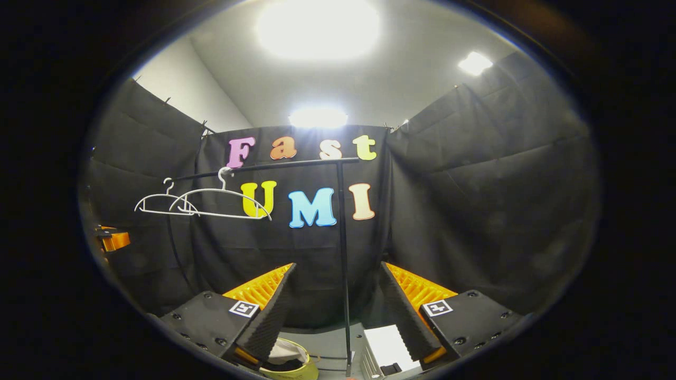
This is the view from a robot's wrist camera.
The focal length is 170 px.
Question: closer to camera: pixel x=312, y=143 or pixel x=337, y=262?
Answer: Pretty sure it's pixel x=337, y=262.

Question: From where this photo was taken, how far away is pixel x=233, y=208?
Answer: The depth is 40.2 inches.

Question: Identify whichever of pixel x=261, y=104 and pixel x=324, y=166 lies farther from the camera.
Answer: That's pixel x=261, y=104.

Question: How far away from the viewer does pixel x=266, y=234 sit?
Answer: The depth is 40.5 inches.

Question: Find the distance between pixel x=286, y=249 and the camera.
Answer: Roughly 39.8 inches.

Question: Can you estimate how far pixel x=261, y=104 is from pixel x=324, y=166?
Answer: It comes to 87.8 inches.

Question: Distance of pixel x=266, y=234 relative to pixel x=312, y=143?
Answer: It comes to 34.1 inches.

